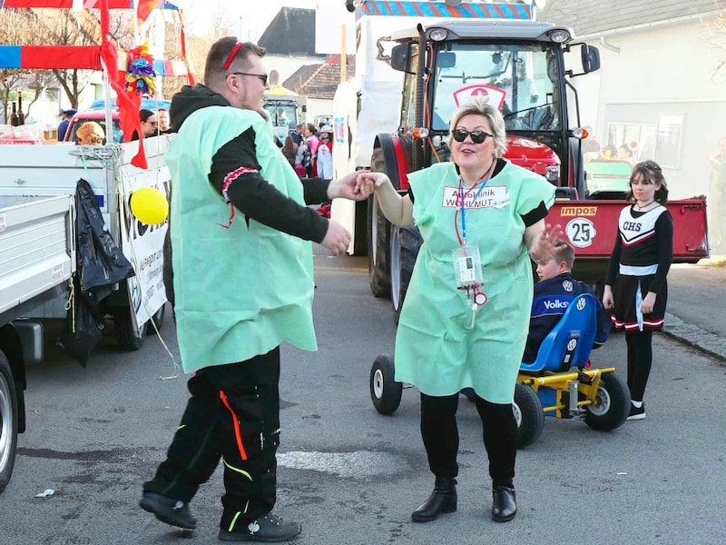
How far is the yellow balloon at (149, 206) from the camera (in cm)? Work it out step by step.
Edges: (129, 205), (168, 205)
Physical span ≈ 25.6 cm
Span in pixels = 168 − 129 = 39 px
Focal length ≈ 1040 px
Distance = focal length × physical span / span in pixels = 1040 × 25.6 / 39 = 682.7 cm
